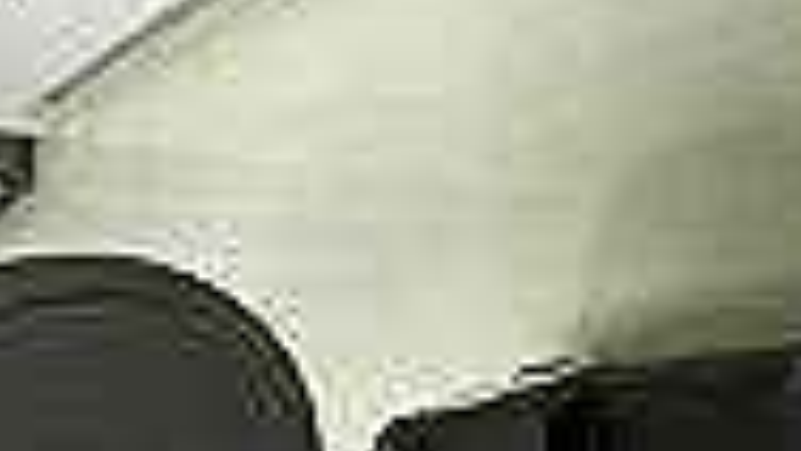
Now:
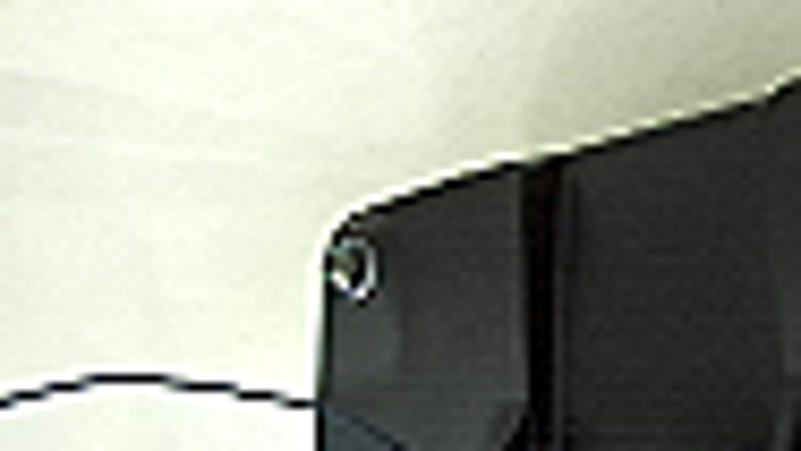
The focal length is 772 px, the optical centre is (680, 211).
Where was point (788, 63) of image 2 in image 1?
out of view
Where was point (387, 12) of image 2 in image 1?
[457, 147]
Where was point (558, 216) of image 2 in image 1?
out of view
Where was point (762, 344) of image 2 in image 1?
out of view
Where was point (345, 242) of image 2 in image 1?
out of view
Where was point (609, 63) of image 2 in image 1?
[664, 223]
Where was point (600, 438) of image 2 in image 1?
out of view
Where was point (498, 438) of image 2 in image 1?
out of view
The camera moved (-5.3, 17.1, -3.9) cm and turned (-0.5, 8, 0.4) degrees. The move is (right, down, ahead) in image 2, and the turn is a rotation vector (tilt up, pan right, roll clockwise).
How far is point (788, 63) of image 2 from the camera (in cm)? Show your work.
In image 1: out of view, so can't triangulate
Depth by eye: about 76.7 cm
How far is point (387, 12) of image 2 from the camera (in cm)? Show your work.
In image 1: (457, 147)
Lens distortion: small
Without the rotation = (457, 147) rotated by (0.5, -8, -0.4) degrees = (334, 139)
Disparity in y = 139 - 12 = 127 px
Pixels from centre = 139 - 211 = -72 px
Depth = (focal length * move down - pixels from centre * move ahead) / disparity = (772 * 17.1 - (-72) * (-3.9)) / 127 = (13201.2 - 280.8) / 127 = 12920.4 / 127 = 101.7 cm
